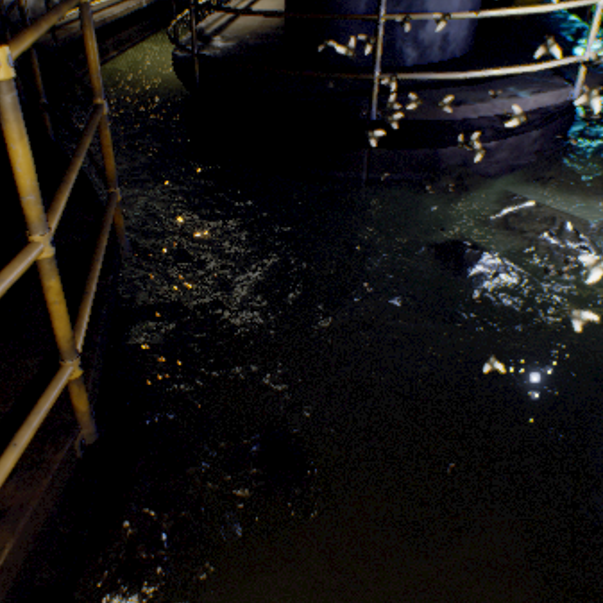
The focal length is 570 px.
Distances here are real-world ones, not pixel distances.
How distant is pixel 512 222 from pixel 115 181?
3.20 m

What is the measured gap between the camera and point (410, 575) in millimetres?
2671

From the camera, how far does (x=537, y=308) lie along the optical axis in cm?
412

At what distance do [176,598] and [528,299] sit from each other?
2960mm

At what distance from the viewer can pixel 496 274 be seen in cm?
422

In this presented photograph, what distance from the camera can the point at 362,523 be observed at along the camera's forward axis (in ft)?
9.35

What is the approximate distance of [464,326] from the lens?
4036 mm

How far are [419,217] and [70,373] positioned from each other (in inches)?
152

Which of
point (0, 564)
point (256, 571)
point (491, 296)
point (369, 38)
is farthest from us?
point (491, 296)

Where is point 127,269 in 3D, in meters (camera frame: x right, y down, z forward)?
(-1.43, -0.27, 4.51)

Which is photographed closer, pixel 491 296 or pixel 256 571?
pixel 256 571

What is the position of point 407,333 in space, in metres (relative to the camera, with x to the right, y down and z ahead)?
(0.68, 0.19, 4.00)

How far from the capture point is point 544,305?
13.6 feet

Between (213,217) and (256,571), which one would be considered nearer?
(256,571)

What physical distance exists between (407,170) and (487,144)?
30.1 inches

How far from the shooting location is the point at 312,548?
273 centimetres

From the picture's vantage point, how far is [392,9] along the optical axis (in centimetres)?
561

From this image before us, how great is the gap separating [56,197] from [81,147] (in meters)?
0.45

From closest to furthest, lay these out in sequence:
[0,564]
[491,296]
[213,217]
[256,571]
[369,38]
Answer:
[369,38], [0,564], [256,571], [491,296], [213,217]

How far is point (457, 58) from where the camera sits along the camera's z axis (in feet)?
20.4

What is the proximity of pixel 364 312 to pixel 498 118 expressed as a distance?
2253mm

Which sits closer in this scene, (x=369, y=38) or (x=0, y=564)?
(x=369, y=38)

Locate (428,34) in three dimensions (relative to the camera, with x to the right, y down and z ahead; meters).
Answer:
(1.27, -2.74, 5.85)
